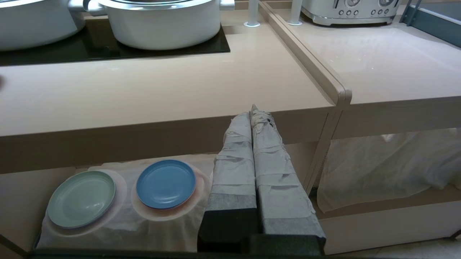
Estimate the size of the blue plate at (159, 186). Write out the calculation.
True span ~ 18.9 cm
Edges: (138, 195), (193, 173)
Span in the image = sqrt((193 - 138)**2 + (195 - 173)**2) = 59 px
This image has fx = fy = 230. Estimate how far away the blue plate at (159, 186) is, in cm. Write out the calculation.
Distance = focal length * true span / span in the image = 230 * 18.9 / 59 = 73.7 cm
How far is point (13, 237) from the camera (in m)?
0.642
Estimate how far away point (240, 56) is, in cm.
58.5
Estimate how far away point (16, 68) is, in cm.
54.3
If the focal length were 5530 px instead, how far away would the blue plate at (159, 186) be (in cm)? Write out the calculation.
Distance = focal length * true span / span in the image = 5530 * 18.9 / 59 = 1771.5 cm
